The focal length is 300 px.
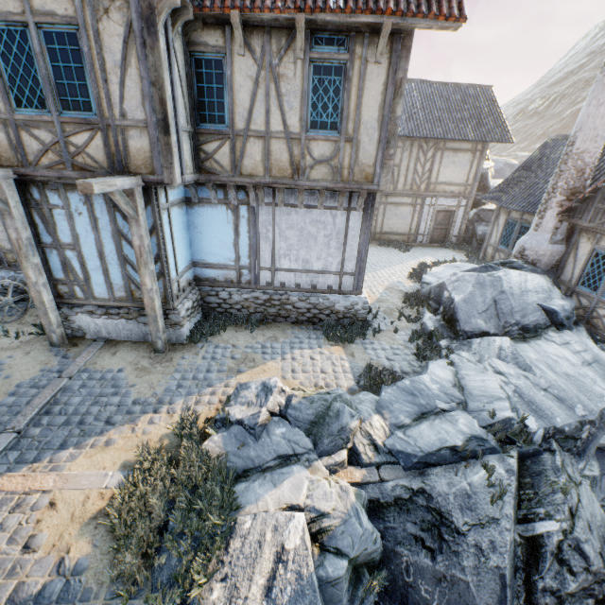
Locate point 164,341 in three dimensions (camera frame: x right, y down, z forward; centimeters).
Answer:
(-345, 98, 759)

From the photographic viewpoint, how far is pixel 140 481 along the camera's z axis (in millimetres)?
4496

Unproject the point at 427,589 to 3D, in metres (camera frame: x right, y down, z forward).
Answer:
(1.71, 3.91, 4.12)

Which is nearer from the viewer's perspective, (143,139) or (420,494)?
(420,494)

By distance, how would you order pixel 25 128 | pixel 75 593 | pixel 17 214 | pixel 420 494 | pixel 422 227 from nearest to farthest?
pixel 75 593 → pixel 420 494 → pixel 25 128 → pixel 17 214 → pixel 422 227

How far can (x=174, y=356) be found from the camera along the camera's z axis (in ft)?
24.7

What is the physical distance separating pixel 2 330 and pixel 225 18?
922 cm

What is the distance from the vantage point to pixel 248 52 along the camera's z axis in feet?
20.1

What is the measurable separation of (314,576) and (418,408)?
3454 millimetres

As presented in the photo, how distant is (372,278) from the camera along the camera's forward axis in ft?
43.2

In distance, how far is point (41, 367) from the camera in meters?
6.92

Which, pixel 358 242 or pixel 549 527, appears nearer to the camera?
pixel 549 527

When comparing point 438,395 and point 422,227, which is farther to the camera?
point 422,227

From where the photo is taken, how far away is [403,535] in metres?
4.42

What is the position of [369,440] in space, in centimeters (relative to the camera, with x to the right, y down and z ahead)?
(118, 245, 535)

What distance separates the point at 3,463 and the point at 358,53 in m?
9.68

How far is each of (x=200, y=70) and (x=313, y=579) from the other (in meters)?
8.78

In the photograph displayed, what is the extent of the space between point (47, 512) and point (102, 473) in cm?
72

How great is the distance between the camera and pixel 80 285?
7391mm

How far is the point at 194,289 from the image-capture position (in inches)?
345

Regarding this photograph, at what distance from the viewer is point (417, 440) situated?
210 inches

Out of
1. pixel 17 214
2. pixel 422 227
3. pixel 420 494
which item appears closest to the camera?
pixel 420 494

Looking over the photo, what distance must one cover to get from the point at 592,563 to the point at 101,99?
453 inches
